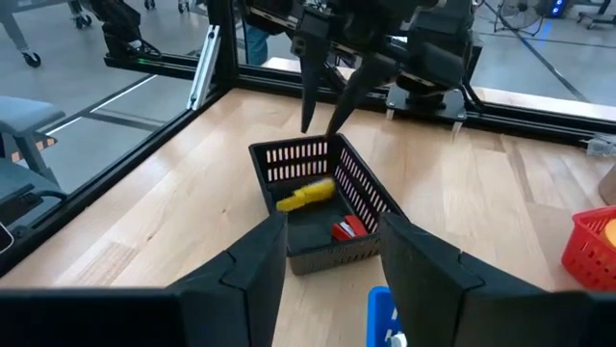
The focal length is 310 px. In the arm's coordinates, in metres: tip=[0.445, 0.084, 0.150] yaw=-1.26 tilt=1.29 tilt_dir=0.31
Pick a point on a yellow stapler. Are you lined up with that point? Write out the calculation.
Yellow stapler: at (307, 196)
Spot straight below the gripper: below the picture
Error right in the picture ~ -0.006 m
Error up in the picture ~ 0.180 m
Picture right, in the arm's axes = (cos(yaw), sin(yaw)) = (cos(-1.26), sin(-1.26)) = (0.306, -0.952)
Picture up, in the arm's axes = (-sin(yaw), cos(yaw)) = (0.952, 0.306)
Move = error right * picture right + error up * picture up = -0.006 * (0.306, -0.952) + 0.180 * (0.952, 0.306) = (0.170, 0.061) m
Target = tip + move = (0.445, 0.084) + (0.170, 0.061) = (0.615, 0.145) m
Length of the move = sqrt(0.170**2 + 0.061**2) = 0.181 m
Lined up (within 0.02 m)? 0.181 >= 0.02, so no
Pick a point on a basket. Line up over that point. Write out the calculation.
Basket: at (327, 208)
Spot straight below the gripper: below the picture
Error right in the picture ~ 0.016 m
Error up in the picture ~ 0.174 m
Picture right, in the arm's axes = (cos(yaw), sin(yaw)) = (cos(-1.26), sin(-1.26)) = (0.306, -0.952)
Picture up, in the arm's axes = (-sin(yaw), cos(yaw)) = (0.952, 0.306)
Move = error right * picture right + error up * picture up = 0.016 * (0.306, -0.952) + 0.174 * (0.952, 0.306) = (0.171, 0.038) m
Target = tip + move = (0.445, 0.084) + (0.171, 0.038) = (0.616, 0.122) m
Length of the move = sqrt(0.171**2 + 0.038**2) = 0.175 m
Lined up before moving (within 0.02 m)? 0.175 >= 0.02, so no
